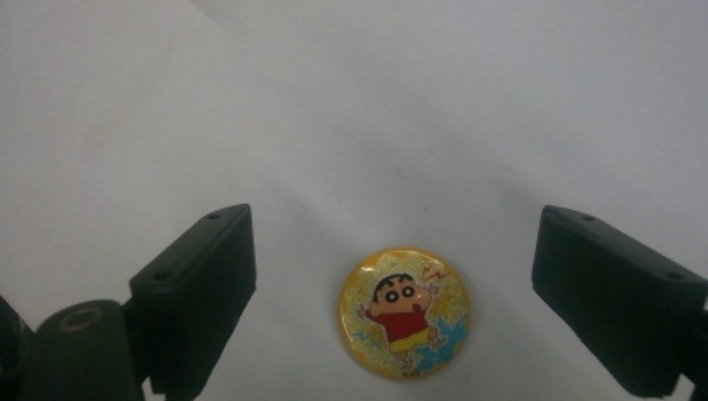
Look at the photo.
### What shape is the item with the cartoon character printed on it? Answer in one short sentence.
It is round.

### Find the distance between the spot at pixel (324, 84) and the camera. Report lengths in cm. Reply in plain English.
I'd say 14.5 centimetres.

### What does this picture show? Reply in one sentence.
A round yellow badge with a cartoon character on it lies on a plain pale surface, with two dark gripper fingers on either side of the view.

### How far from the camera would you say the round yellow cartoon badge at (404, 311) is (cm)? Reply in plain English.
The round yellow cartoon badge at (404, 311) sits about 11.8 centimetres away.

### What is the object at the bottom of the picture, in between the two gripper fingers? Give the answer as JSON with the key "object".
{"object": "cartoon badge"}

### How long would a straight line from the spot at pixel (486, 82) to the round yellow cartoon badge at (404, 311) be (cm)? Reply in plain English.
Approximately 9.5 centimetres.

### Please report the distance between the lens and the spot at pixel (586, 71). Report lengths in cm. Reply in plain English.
Its depth is about 14.6 centimetres.

